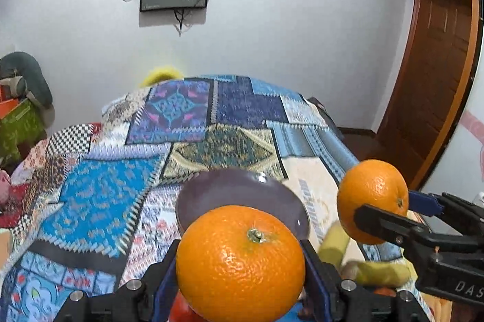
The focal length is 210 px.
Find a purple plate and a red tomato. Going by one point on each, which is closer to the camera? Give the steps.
Purple plate: pixel (214, 188), depth ≈ 33.5 cm
Red tomato: pixel (187, 318), depth ≈ 15.7 cm
Depths: 15.7 < 33.5
Closer to the camera: red tomato
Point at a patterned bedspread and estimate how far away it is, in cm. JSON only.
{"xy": [104, 194], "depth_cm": 30.9}
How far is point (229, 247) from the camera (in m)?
0.082
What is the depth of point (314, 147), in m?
0.478
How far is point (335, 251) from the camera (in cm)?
24.9
